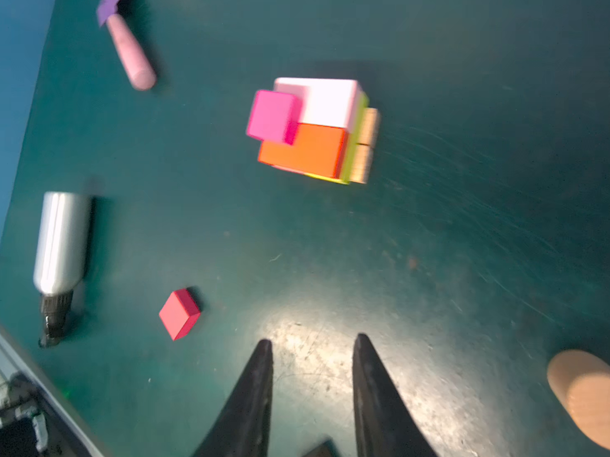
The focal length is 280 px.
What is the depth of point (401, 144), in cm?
20.4
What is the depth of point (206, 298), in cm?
27.0
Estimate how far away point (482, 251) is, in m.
0.175
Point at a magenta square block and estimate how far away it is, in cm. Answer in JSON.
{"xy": [276, 107], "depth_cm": 18.4}
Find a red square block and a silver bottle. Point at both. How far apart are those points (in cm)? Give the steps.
Red square block: pixel (180, 312), depth: about 26.4 cm
Silver bottle: pixel (58, 276), depth: about 33.1 cm
Difference in the image plane: about 17.4 cm
Depth difference = 33.1 - 26.4 = 6.7 cm
Distance = sqrt(difference in the image plane^2 + depth difference^2) = sqrt(17.4^2 + 6.7^2) = 18.6 cm
